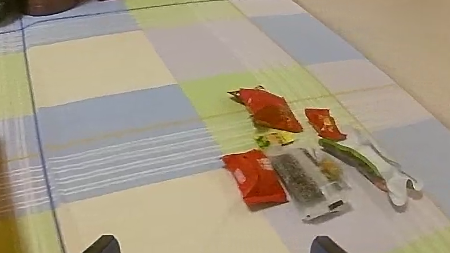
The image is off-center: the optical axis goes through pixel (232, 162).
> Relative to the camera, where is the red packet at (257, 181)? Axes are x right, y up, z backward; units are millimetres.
(38, -39, -381)
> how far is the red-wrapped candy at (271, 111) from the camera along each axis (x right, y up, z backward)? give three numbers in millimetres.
(59, 28, -450)
